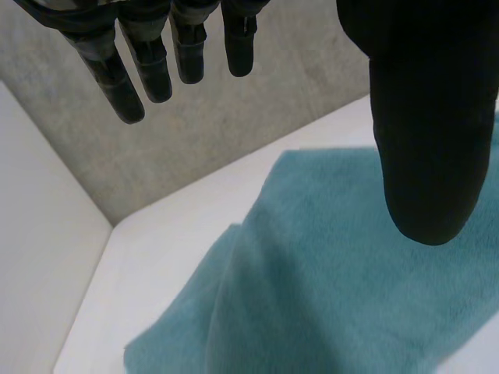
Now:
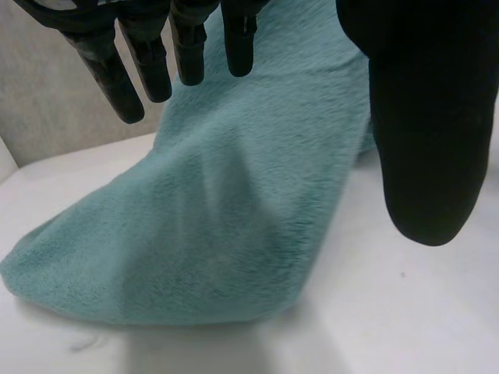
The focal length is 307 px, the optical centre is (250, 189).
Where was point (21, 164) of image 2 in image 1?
[114, 223]
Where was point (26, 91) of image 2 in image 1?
[108, 158]
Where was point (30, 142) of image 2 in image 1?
[118, 201]
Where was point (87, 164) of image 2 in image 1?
[174, 212]
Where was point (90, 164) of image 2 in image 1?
[177, 211]
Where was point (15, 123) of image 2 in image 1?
[103, 188]
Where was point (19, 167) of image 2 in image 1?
[113, 226]
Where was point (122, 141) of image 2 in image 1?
[195, 182]
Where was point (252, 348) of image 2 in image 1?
out of view
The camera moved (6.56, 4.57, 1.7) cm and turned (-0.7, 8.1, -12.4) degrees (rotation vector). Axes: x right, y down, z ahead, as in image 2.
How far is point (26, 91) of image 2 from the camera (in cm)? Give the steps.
Match in image 1: (108, 158)
Lens distortion: small
Without the rotation = (108, 158) rotated by (0.7, -8.1, 12.4) degrees = (63, 114)
Shift in x = 63 - 26 = 37 px
Pixels from centre = 63 - 250 = -187 px
Depth = (focal length · move right - pixels from centre · move ahead) / shift = (307 · 6.56 - (-187) · 1.7) / 37 = (2013.92 - (-317.9)) / 37 = 2331.82 / 37 = 63.0 cm
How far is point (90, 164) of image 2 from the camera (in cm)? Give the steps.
Match in image 1: (177, 211)
Lens distortion: small
Without the rotation = (177, 211) rotated by (0.7, -8.1, 12.4) degrees = (127, 186)
Shift in x = 127 - 90 = 37 px
Pixels from centre = 127 - 250 = -123 px
Depth = (focal length · move right - pixels from centre · move ahead) / shift = (307 · 6.56 - (-123) · 1.7) / 37 = (2013.92 - (-209.1)) / 37 = 2223.02 / 37 = 60.1 cm
